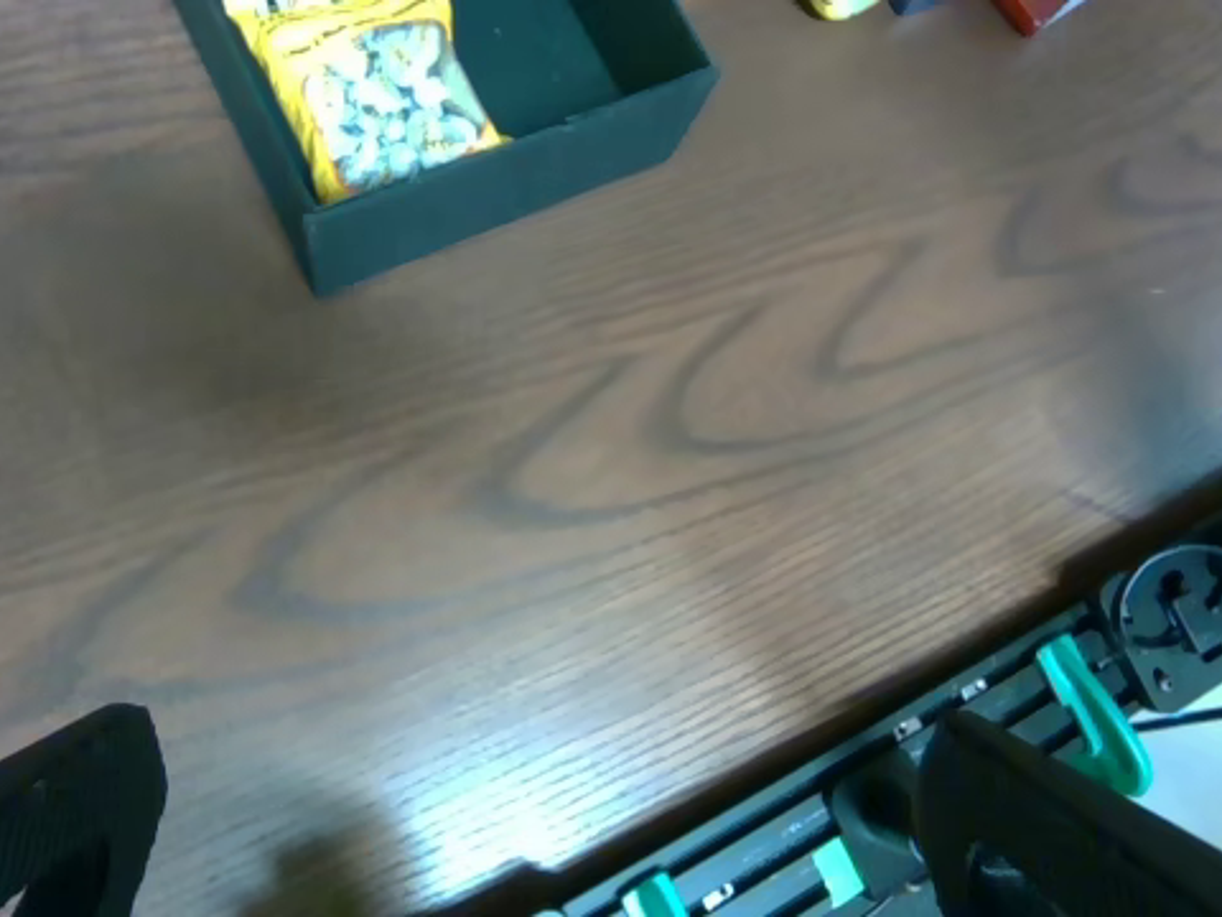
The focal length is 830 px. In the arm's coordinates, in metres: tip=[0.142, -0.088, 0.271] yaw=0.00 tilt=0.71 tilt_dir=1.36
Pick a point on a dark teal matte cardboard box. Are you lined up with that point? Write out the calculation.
Dark teal matte cardboard box: pixel (591, 72)
Where the gripper would land if it went straight down: (409, 681)
Gap right in the image ≈ 0.082 m
Gap up in the image ≈ 0.320 m
Image right, in the arm's axes = (cos(yaw), sin(yaw)) = (cos(0.00), sin(0.00)) = (1.000, 0.000)
Image up, in the arm's axes = (-sin(yaw), cos(yaw)) = (0.000, 1.000)
Move = gap right × image right + gap up × image up = 0.082 × (1.000, 0.000) + 0.320 × (0.000, 1.000) = (0.082, 0.320) m
Goal = tip + move = (0.142, -0.088) + (0.082, 0.320) = (0.224, 0.232) m
Length of the move = √(0.082² + 0.320²) = 0.330 m
Lined up (within 0.02 m)? 0.330 ≥ 0.02, so no
